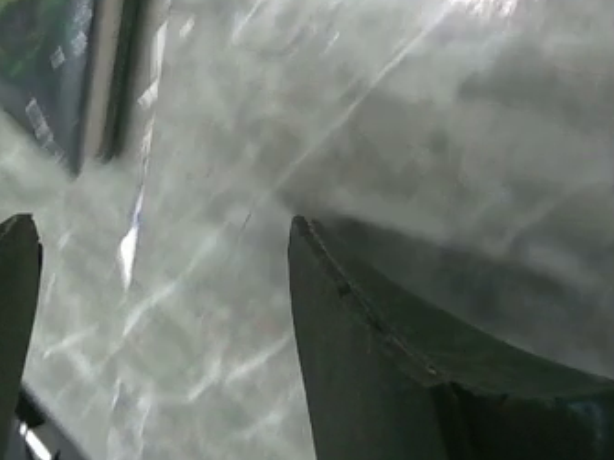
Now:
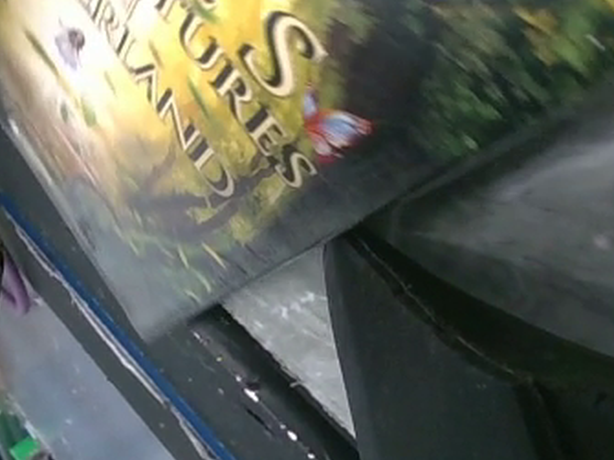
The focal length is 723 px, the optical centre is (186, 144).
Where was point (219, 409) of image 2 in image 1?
out of view
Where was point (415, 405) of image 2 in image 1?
on the gripper
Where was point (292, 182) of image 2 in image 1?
moved
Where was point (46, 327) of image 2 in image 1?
out of view
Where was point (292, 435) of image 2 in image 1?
out of view
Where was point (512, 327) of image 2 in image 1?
on the gripper
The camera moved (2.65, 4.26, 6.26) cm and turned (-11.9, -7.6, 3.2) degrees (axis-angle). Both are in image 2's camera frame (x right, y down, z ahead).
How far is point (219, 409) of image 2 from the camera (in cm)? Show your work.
In image 1: out of view, so can't triangulate
Estimated depth ≈ 26.0 cm
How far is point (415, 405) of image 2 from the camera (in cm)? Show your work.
In image 1: it moves with the camera, so can't triangulate
Estimated depth ≈ 9.0 cm
